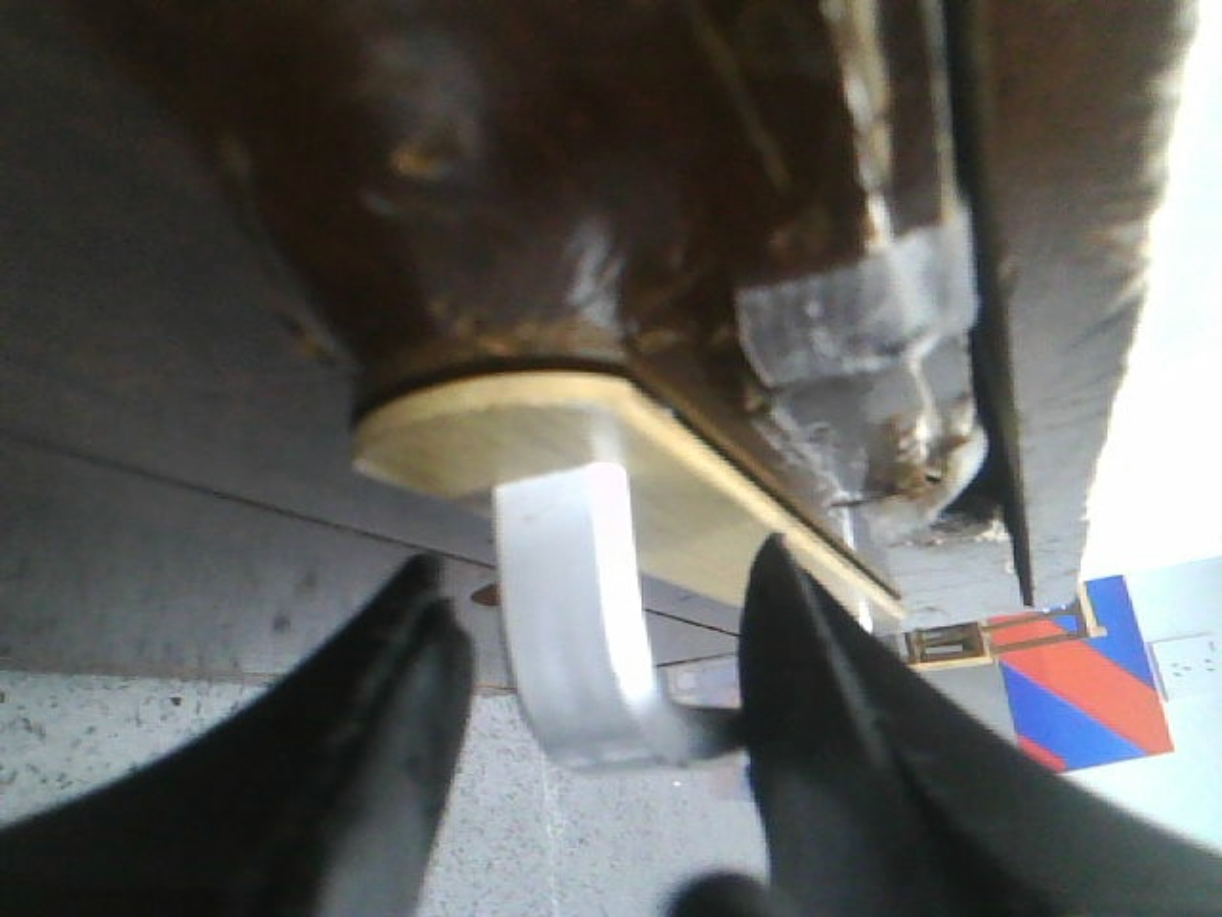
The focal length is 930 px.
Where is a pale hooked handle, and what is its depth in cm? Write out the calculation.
Pixel: (583, 612)
Edge pixels: (525, 480), (652, 767)
Span in pixels = sqrt((652 - 525)^2 + (767 - 480)^2) = 314 px
Physical span ≈ 3.2 cm
Distance from the camera = focal length * physical span / span in pixels = 930 * 3.2 / 314 = 9.5 cm
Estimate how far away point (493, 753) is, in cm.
35.1
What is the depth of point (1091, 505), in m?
0.16
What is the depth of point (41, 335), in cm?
7.0
